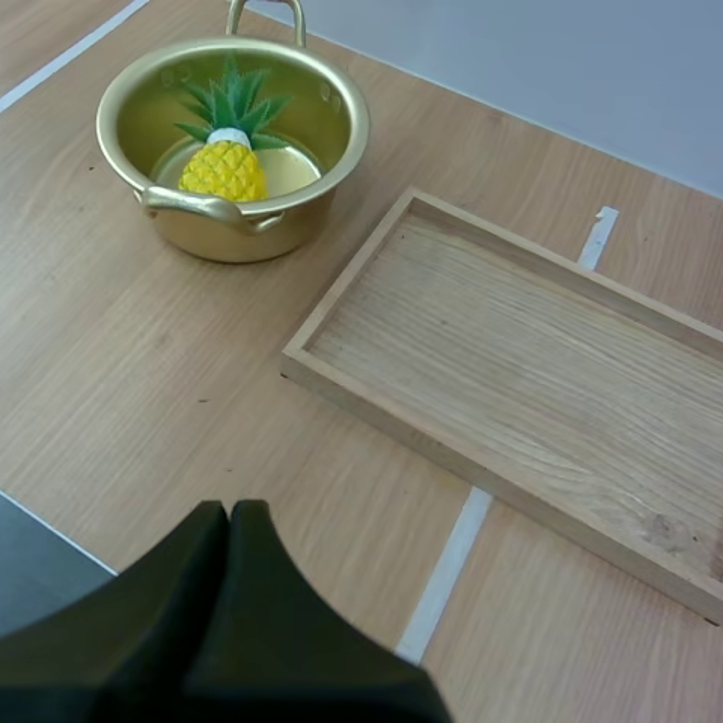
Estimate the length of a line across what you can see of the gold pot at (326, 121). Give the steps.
True size ≈ 15.7 cm
Edges: (176, 43), (311, 236)
Size in the image = sqrt((311 - 176)^2 + (236 - 43)^2) = 236 px
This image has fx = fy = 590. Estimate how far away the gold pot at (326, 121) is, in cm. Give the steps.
Depth = focal length * true size / size in the image = 590 * 15.7 / 236 = 39.2 cm
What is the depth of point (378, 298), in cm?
36.7
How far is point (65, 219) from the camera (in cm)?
40.1
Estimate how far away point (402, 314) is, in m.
0.362
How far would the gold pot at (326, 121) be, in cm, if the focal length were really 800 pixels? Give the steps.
Depth = focal length * true size / size in the image = 800 * 15.7 / 236 = 53.2 cm
